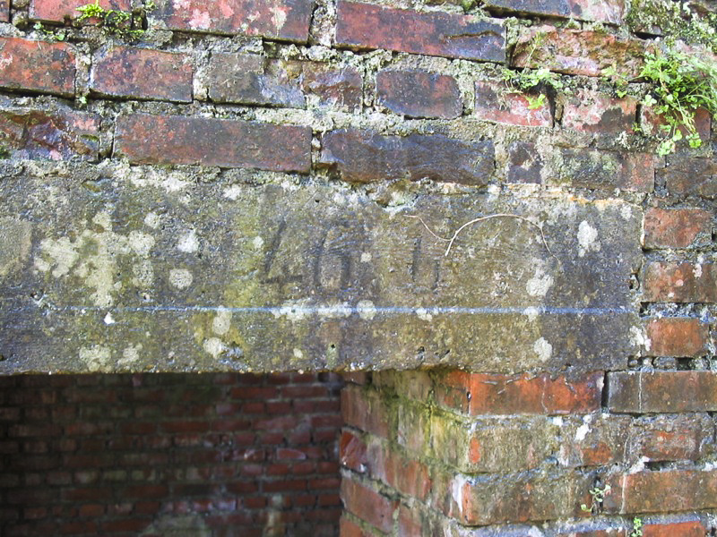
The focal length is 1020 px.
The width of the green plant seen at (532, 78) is 2.6 inches.
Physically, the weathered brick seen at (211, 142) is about 8.4 inches in length.
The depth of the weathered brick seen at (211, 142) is 44.5 inches.
